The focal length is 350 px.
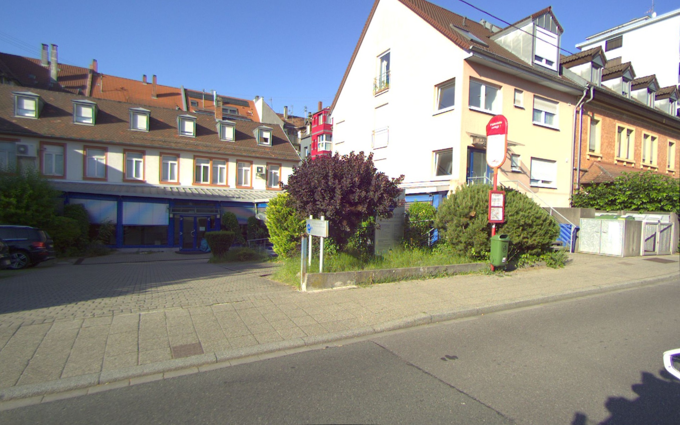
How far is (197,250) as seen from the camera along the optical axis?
2108cm

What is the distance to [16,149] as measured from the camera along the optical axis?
2025 centimetres

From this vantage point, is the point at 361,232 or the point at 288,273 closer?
the point at 288,273

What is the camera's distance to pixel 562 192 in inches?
700

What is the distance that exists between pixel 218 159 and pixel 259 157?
305 centimetres

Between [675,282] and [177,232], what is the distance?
73.0ft

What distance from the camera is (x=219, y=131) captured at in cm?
2718

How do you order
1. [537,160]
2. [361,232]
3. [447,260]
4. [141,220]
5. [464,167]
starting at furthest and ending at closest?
[141,220] > [537,160] > [361,232] > [464,167] > [447,260]

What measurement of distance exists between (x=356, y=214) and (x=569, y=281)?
494 cm

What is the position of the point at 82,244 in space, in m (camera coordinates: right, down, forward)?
(-14.27, 1.57, 19.11)

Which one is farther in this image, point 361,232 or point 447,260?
point 361,232

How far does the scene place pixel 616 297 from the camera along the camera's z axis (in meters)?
6.79

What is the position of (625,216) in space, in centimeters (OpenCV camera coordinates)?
(1170, 7, 1444)

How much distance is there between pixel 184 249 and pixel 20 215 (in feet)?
25.0

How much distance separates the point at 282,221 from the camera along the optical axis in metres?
14.2

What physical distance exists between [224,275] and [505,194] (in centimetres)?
749

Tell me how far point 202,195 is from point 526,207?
18362 millimetres

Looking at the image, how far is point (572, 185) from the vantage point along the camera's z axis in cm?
1817

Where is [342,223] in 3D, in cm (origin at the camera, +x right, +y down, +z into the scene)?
(-1, 18, 778)

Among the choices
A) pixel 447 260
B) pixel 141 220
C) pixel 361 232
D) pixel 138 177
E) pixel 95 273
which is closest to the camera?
pixel 447 260

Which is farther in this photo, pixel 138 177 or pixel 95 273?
pixel 138 177

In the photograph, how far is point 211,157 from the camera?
85.8ft

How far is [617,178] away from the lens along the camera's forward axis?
52.3 ft
